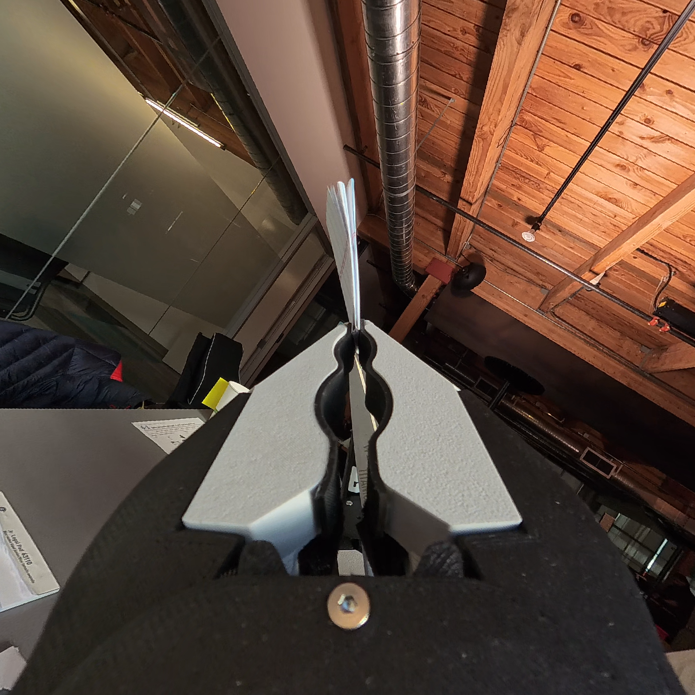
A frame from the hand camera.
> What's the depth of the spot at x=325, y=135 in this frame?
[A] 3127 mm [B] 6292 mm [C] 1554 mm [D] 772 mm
A
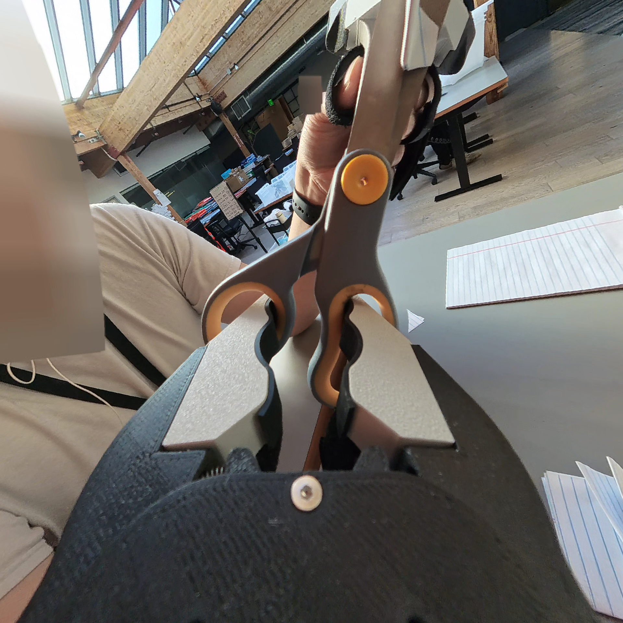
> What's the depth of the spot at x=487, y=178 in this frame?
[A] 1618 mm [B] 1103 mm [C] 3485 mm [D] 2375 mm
D
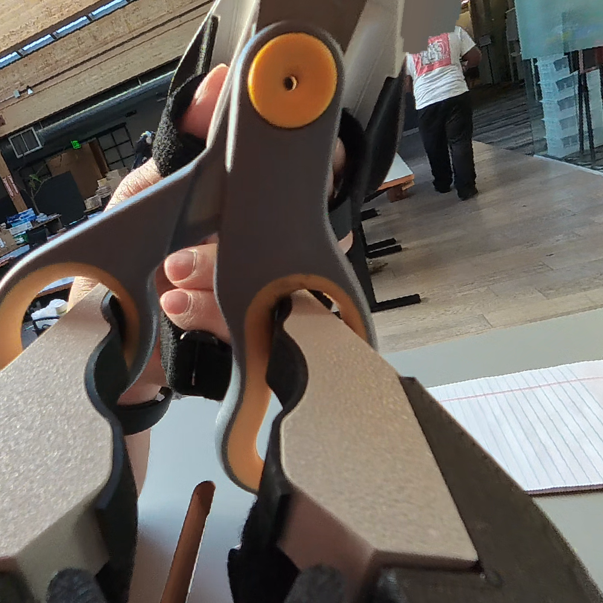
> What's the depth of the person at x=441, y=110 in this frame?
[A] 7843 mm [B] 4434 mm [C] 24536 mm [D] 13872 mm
B
